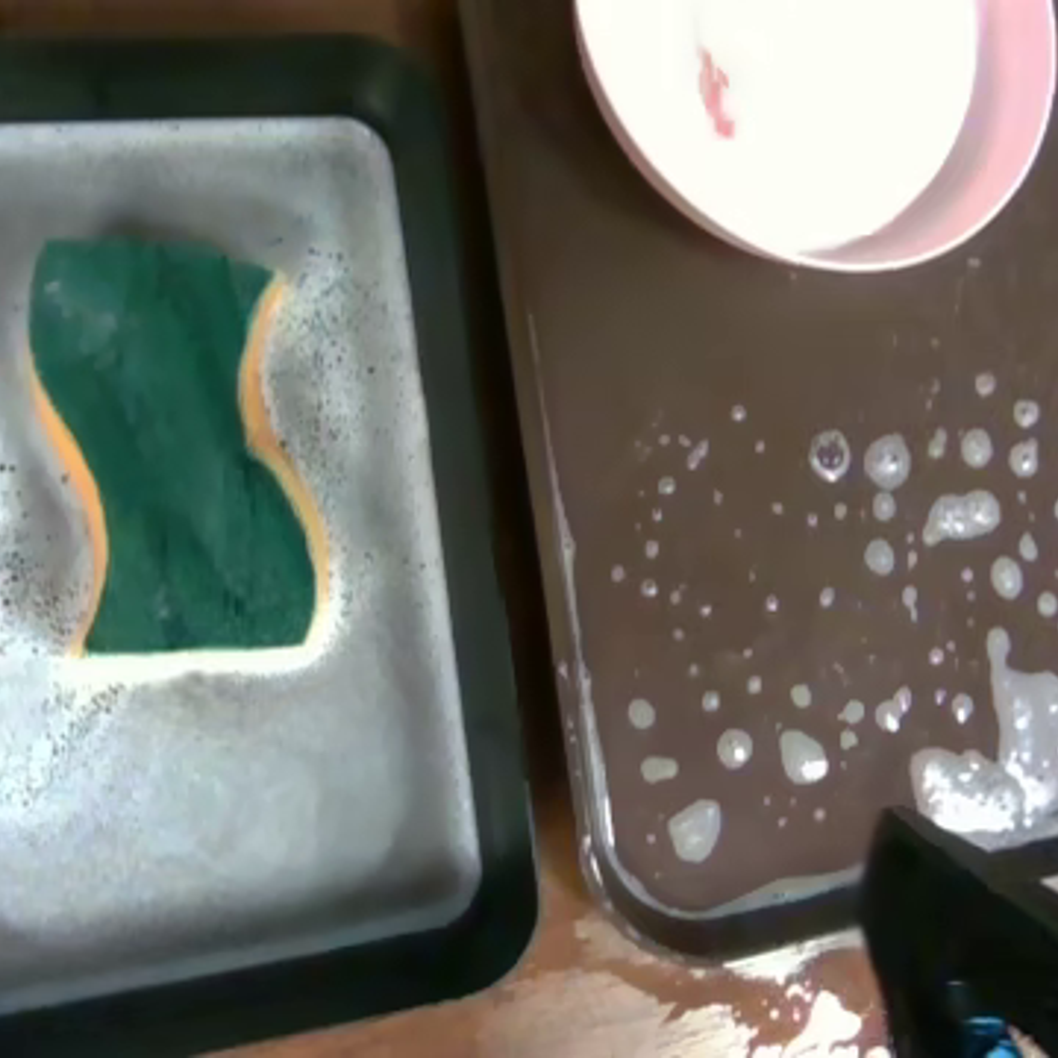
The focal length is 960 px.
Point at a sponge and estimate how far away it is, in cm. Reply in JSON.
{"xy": [151, 310], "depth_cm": 26.2}
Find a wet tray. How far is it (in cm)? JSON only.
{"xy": [909, 515], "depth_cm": 34.4}
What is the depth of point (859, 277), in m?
0.35
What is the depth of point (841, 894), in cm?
32.5
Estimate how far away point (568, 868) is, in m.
0.31
